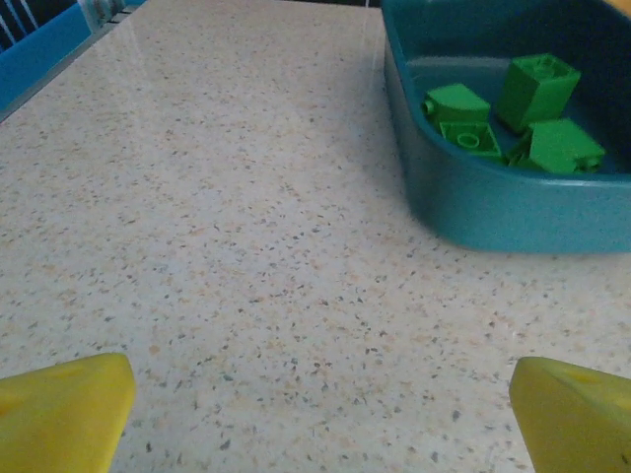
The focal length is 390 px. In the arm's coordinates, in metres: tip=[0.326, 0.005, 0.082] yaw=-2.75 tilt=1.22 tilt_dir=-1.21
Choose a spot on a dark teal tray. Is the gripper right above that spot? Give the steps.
Dark teal tray: pixel (513, 212)
Going straight down, the gripper lands at: (309, 450)
Offset right in the image ~ 0.087 m
Offset up in the image ~ 0.086 m
Image right, in the arm's axes = (cos(yaw), sin(yaw)) = (cos(-2.75), sin(-2.75)) = (-0.924, -0.382)
Image up, in the arm's axes = (-sin(yaw), cos(yaw)) = (0.382, -0.924)
Move = offset right * image right + offset up * image up = 0.087 * (-0.924, -0.382) + 0.086 * (0.382, -0.924) = (-0.048, -0.113) m
Target = tip + move = (0.326, 0.005) + (-0.048, -0.113) = (0.278, -0.108) m
Distance to move = sqrt((-0.048)**2 + (-0.113)**2) = 0.123 m
Lined up (within 0.02 m)? 0.123 >= 0.02, so no
